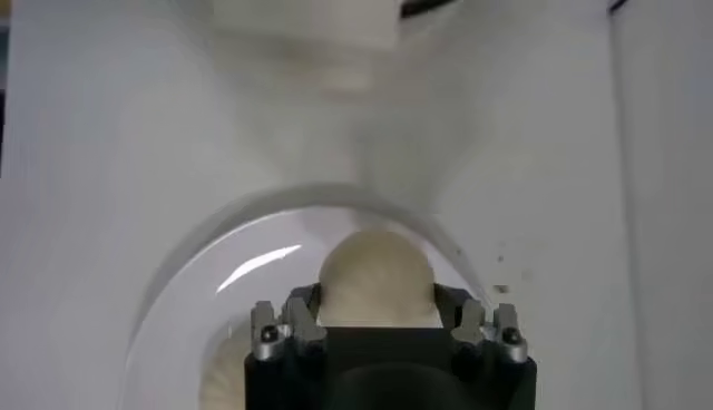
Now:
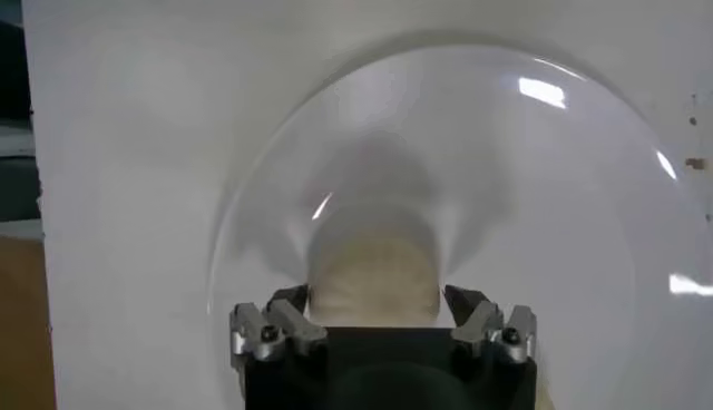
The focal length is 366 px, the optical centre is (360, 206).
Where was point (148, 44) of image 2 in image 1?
[103, 187]
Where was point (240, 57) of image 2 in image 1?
[169, 201]
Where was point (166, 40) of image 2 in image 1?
[116, 185]
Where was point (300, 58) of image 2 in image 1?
[212, 204]
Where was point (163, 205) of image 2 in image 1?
[98, 303]
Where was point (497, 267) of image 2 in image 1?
hidden
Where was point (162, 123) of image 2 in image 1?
[105, 243]
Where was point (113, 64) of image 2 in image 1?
[74, 199]
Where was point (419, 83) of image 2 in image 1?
[288, 232]
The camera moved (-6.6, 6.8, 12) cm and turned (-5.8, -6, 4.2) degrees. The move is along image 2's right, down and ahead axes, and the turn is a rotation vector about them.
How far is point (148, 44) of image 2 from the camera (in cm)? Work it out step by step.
Match in image 1: (103, 187)
Lens distortion: small
With the camera's turn undone = (103, 187) rotated by (5.8, 6, -4.2) degrees = (153, 169)
Disparity in y = 169 - 44 = 125 px
Pixels from centre = 169 - 206 = -37 px
Depth = (focal length · move down - pixels from centre · move ahead) / disparity = (366 · 6.8 - (-37) · 12) / 125 = (2488.8 - (-444)) / 125 = 2932.8 / 125 = 23.5 cm
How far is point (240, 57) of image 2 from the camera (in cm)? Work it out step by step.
Match in image 1: (169, 201)
Lens distortion: small
With the camera's turn undone = (169, 201) rotated by (5.8, 6, -4.2) degrees = (213, 177)
Disparity in y = 177 - 57 = 120 px
Pixels from centre = 177 - 206 = -29 px
Depth = (focal length · move down - pixels from centre · move ahead) / disparity = (366 · 6.8 - (-29) · 12) / 120 = (2488.8 - (-348)) / 120 = 2836.8 / 120 = 23.6 cm
